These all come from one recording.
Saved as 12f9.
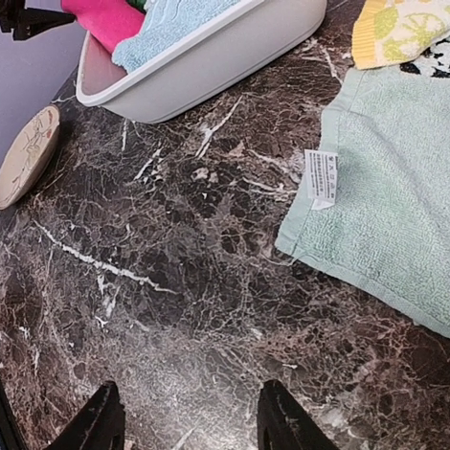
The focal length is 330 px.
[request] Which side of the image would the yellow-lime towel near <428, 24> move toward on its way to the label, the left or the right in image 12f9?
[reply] left
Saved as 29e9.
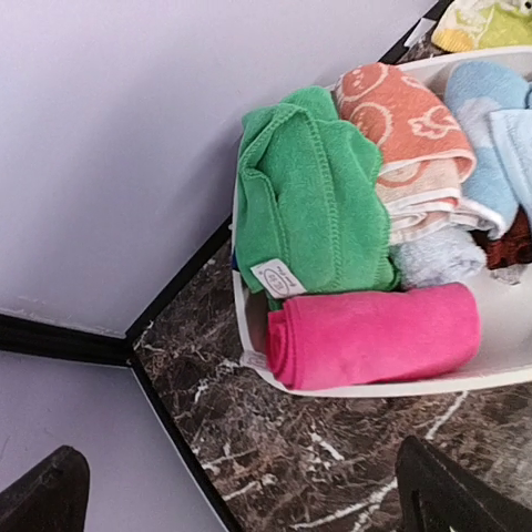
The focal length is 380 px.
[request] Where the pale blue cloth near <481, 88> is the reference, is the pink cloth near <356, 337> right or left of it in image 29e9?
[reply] left
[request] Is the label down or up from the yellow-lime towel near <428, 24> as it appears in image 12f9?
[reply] down
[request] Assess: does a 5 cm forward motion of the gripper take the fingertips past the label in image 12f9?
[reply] no
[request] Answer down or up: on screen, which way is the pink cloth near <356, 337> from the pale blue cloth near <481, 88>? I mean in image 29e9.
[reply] down
